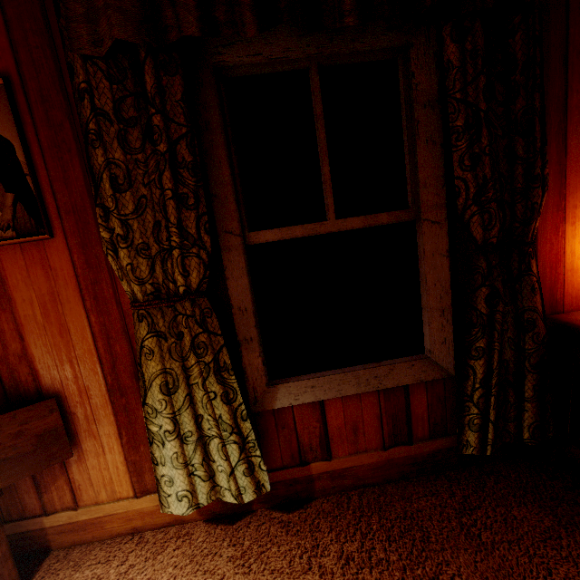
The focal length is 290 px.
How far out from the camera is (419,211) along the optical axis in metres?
1.39

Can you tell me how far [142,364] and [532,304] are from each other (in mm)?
1779

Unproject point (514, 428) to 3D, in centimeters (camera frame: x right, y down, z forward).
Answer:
(114, 70, 147)

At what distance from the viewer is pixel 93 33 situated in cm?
100

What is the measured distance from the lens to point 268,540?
141 cm

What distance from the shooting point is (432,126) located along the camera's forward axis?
1.30m

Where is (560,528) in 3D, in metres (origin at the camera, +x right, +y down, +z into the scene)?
(1.19, 1.05, 1.27)

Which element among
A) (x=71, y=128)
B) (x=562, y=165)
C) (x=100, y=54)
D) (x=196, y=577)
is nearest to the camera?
(x=100, y=54)

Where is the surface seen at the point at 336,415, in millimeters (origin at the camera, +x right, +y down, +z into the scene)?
(246, 662, 1530)

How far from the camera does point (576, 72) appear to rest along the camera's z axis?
53.0 inches

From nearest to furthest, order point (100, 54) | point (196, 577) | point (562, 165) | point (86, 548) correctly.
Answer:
point (100, 54), point (196, 577), point (562, 165), point (86, 548)

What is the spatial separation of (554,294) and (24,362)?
104 inches

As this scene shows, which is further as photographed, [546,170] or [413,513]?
[413,513]

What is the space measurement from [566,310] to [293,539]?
71.9 inches

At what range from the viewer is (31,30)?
1147 millimetres

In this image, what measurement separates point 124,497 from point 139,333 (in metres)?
0.94

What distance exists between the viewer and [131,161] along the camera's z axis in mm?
1112

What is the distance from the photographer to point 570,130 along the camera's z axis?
1387mm

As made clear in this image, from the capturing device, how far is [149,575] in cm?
133

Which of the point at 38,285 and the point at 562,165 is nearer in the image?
the point at 38,285

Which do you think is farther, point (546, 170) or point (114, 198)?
point (546, 170)

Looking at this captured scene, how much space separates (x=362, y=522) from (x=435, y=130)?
189 centimetres

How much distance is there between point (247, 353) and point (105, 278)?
0.74 metres
